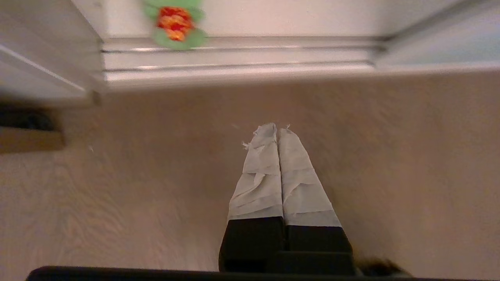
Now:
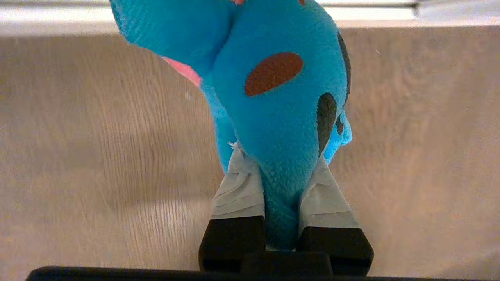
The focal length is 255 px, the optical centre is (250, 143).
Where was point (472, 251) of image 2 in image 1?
out of view
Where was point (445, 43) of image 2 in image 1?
[404, 88]
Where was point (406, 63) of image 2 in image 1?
[379, 101]
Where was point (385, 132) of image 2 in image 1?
[378, 152]
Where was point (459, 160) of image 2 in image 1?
[450, 178]
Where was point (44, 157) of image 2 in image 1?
[136, 167]
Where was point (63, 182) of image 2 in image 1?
[145, 187]
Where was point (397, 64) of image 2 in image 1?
[373, 102]
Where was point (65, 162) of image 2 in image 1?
[149, 172]
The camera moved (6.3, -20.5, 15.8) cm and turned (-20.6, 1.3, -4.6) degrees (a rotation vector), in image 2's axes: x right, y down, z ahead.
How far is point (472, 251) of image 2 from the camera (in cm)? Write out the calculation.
In image 1: out of view, so can't triangulate
Estimated depth: about 90.5 cm
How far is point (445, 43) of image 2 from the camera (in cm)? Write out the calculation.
In image 1: (404, 88)
Lens distortion: small
Corrected for the turn = (404, 88) rotated by (20.6, -1.3, 4.6) degrees = (427, -4)
Shift in y = -4 - 43 = -47 px
Pixels from centre = -4 - 143 = -147 px
Depth = (focal length * move down - pixels from centre * move ahead) / shift = (255 * (-20.5) - (-147) * 15.8) / (-47) = (-5227.5 - (-2322.6)) / (-47) = -2904.9 / (-47) = 61.8 cm
